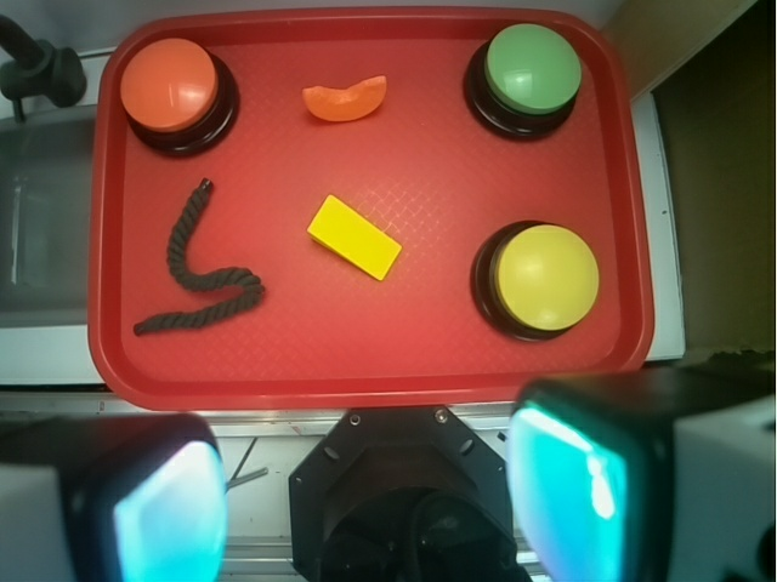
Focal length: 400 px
(1) In a swap of the yellow wedge block at (353, 237) and the yellow button at (543, 278), is the yellow button at (543, 278)'s trip across the image toward the right or left?
a: right b: left
Solution: b
(2) A vertical partition drawn in the image halfway between the yellow button at (543, 278) and the yellow wedge block at (353, 237) splits the picture in two. Which part holds the yellow button at (543, 278): right or left?
a: left b: right
Solution: b
